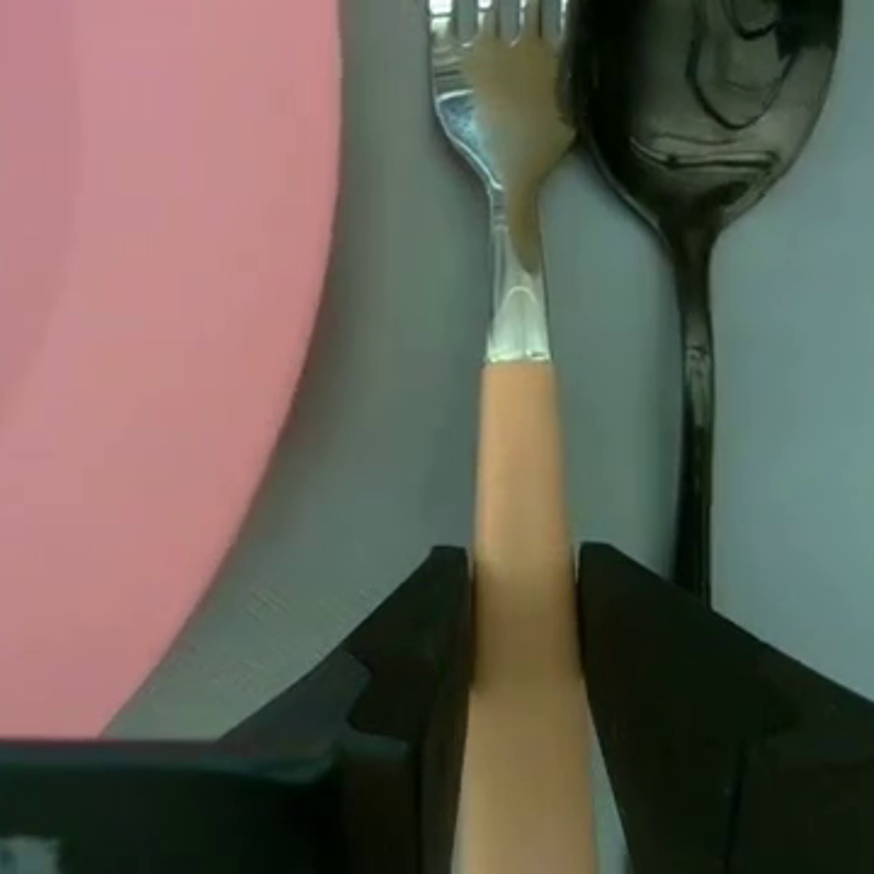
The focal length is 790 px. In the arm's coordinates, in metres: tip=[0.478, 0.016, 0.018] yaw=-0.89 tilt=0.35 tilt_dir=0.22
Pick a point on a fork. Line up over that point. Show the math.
Fork: pixel (525, 802)
Spot straight below the gripper: (511, 582)
Offset right in the image ≈ -0.002 m
Offset up in the image ≈ -0.024 m
Image right, in the arm's axes = (cos(yaw), sin(yaw)) = (cos(-0.89), sin(-0.89)) = (0.629, -0.777)
Image up, in the arm's axes = (-sin(yaw), cos(yaw)) = (0.777, 0.629)
Move = offset right · image right + offset up · image up = -0.002 · (0.629, -0.777) + (-0.024) · (0.777, 0.629) = (-0.020, -0.014) m
Goal = tip + move = (0.478, 0.016) + (-0.020, -0.014) = (0.458, 0.002) m
Length of the move = √((-0.020)² + (-0.014)²) = 0.024 m
Lined up before moving (within 0.02 m)? 0.024 ≥ 0.02, so no
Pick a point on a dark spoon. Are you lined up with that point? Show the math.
Dark spoon: pixel (700, 74)
Spot straight below the gripper: (511, 582)
Offset right in the image ≈ 0.029 m
Offset up in the image ≈ 0.072 m
Image right, in the arm's axes = (cos(yaw), sin(yaw)) = (cos(-0.89), sin(-0.89)) = (0.629, -0.777)
Image up, in the arm's axes = (-sin(yaw), cos(yaw)) = (0.777, 0.629)
Move = offset right · image right + offset up · image up = 0.029 · (0.629, -0.777) + 0.072 · (0.777, 0.629) = (0.074, 0.023) m
Goal = tip + move = (0.478, 0.016) + (0.074, 0.023) = (0.552, 0.039) m
Length of the move = √(0.074² + 0.023²) = 0.077 m
Lined up (within 0.02 m)? 0.077 ≥ 0.02, so no
